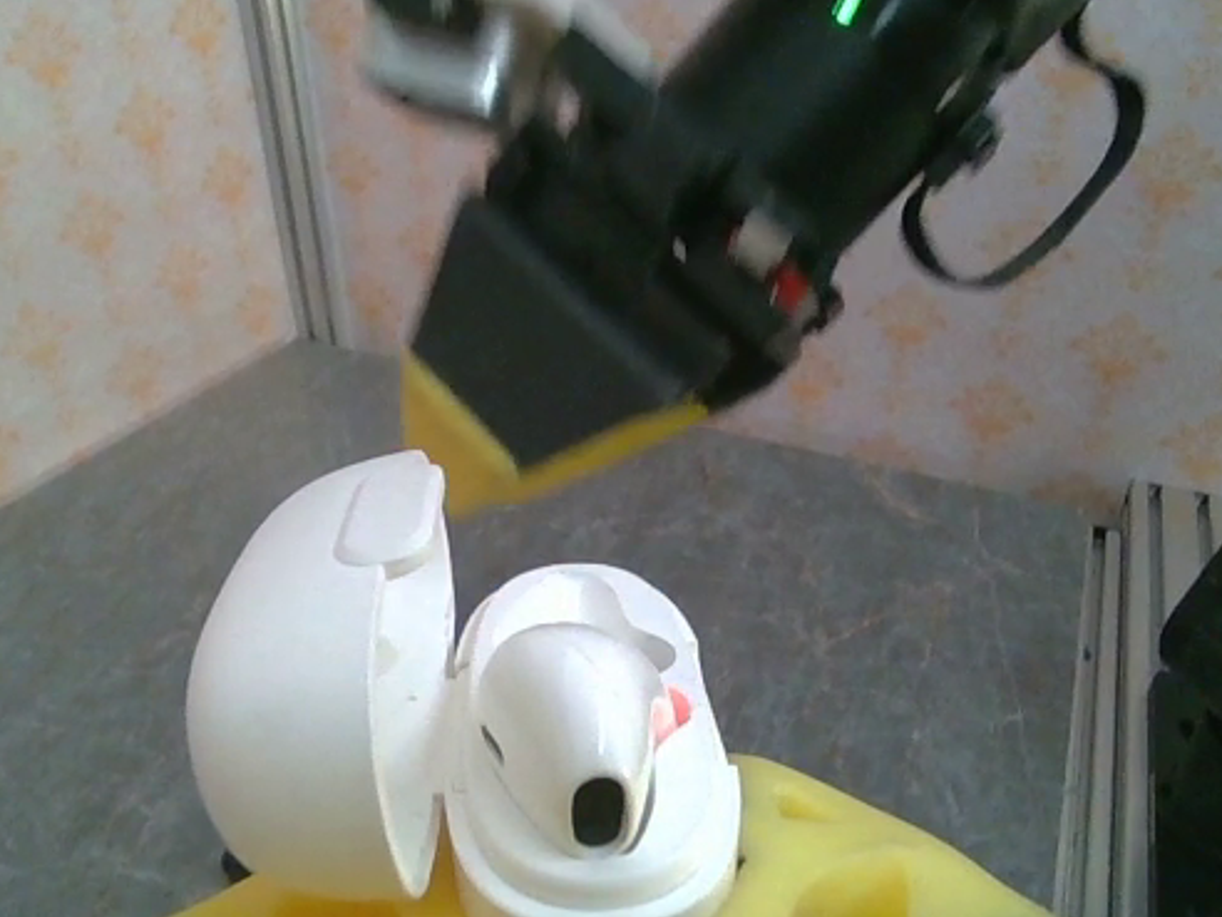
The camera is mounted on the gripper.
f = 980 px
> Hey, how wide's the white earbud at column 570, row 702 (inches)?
Roughly 0.5 in.
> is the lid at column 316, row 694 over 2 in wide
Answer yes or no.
no
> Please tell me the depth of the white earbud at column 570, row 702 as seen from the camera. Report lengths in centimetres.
The white earbud at column 570, row 702 sits about 6.4 cm away.
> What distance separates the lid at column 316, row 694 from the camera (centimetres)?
Depth: 5.8 cm.
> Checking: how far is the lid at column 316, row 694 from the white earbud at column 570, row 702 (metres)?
roughly 0.016 m
